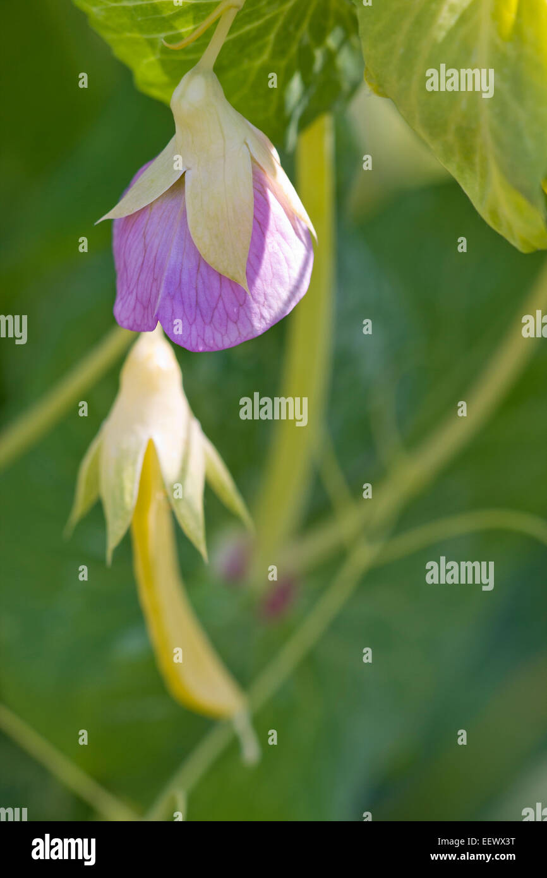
The yellow pea pod is roughly 0.5 cm across.
Between the yellow pea pod and the purple petal @ (201, 288), the one closer to the camera is the purple petal.
A grasp on the green stem @ (304, 358) requires a jaw opening of about 0.5 cm.
The purple petal @ (201, 288) is roughly 1.6 cm across.
